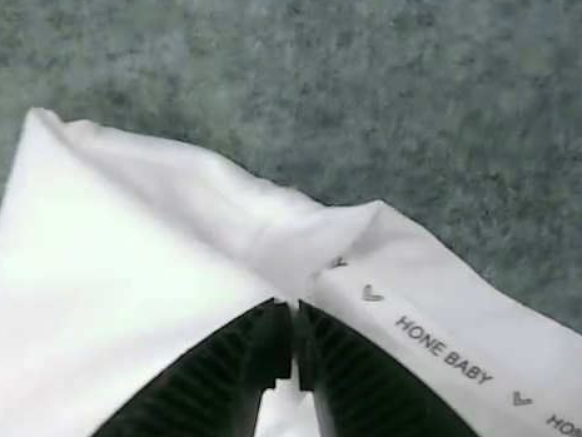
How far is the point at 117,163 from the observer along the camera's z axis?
139 mm

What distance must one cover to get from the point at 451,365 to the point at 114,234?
88mm

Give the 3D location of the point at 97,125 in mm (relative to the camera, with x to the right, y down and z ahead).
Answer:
(-48, -23, 146)

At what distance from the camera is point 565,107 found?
0.142 m

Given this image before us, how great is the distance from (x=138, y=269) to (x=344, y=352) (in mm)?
53

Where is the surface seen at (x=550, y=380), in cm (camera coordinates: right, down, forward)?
(6.6, 4.1, 14.0)

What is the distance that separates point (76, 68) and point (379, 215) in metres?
0.083

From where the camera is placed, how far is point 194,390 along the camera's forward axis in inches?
4.01

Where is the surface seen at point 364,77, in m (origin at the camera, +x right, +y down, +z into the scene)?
(0.018, -0.035, 0.143)

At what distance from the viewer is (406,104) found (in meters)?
0.143

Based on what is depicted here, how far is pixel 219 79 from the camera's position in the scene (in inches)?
5.66

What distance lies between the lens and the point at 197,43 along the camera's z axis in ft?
0.470

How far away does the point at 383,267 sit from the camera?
13.9 cm

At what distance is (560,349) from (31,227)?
0.442 feet

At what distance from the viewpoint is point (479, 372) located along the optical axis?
5.48 inches

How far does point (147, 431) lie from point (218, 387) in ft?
0.051

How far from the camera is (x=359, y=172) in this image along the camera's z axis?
0.145 metres
